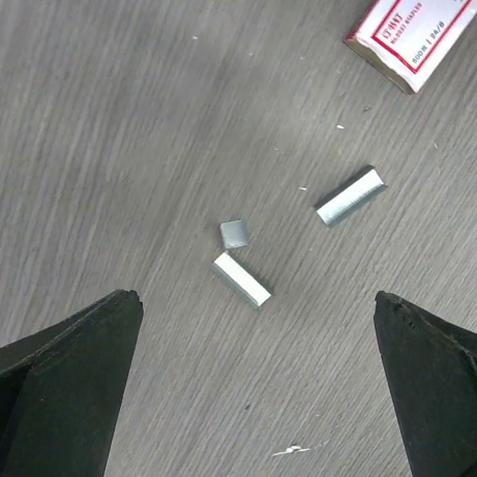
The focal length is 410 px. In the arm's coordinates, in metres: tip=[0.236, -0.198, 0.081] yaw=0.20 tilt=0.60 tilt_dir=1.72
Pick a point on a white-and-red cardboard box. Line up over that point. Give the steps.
White-and-red cardboard box: pixel (403, 36)
Spot straight below the gripper: (253, 249)
Gap right in the picture ≈ 0.065 m
Gap up in the picture ≈ 0.099 m
Picture right, in the arm's axes = (cos(yaw), sin(yaw)) = (cos(0.20), sin(0.20)) = (0.980, 0.199)
Picture up, in the arm's axes = (-sin(yaw), cos(yaw)) = (-0.199, 0.980)
Move = gap right × picture right + gap up × picture up = 0.065 × (0.980, 0.199) + 0.099 × (-0.199, 0.980) = (0.044, 0.110) m
New position = tip + move = (0.236, -0.198) + (0.044, 0.110) = (0.280, -0.088) m
Length of the move = √(0.044² + 0.110²) = 0.118 m
Lined up to begin with (within 0.02 m)? 0.118 ≥ 0.02, so no
